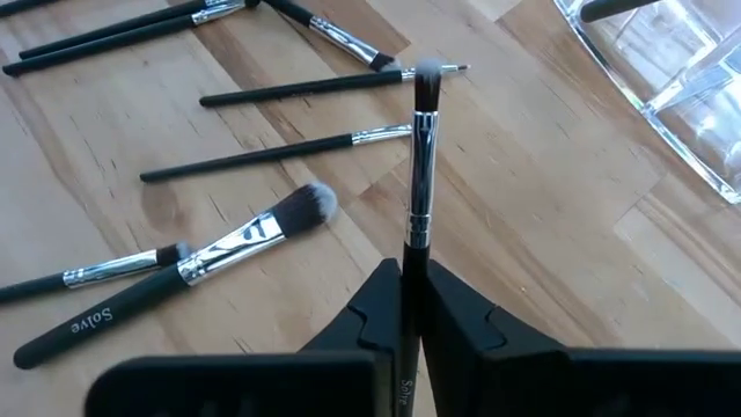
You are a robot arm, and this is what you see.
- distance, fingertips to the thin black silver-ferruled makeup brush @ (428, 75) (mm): 55
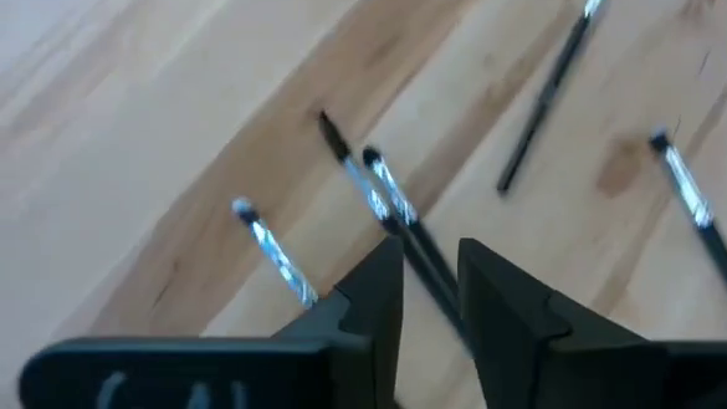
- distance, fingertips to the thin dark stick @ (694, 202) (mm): 164
